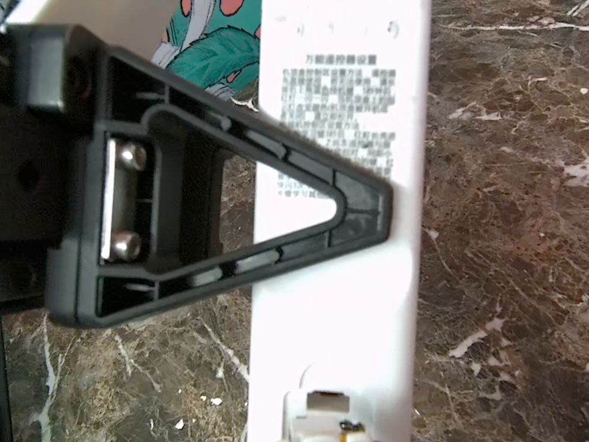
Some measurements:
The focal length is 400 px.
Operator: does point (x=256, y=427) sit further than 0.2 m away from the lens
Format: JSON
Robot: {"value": false}
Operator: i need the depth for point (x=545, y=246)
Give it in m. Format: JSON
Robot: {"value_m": 0.262}
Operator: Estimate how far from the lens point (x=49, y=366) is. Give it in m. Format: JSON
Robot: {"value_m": 0.378}
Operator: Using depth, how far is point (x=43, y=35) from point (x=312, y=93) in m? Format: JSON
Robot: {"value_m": 0.065}
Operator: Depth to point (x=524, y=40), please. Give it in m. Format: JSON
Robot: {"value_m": 0.391}
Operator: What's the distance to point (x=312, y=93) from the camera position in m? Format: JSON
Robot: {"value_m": 0.115}
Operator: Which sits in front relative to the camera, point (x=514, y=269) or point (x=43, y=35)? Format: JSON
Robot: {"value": "point (x=43, y=35)"}
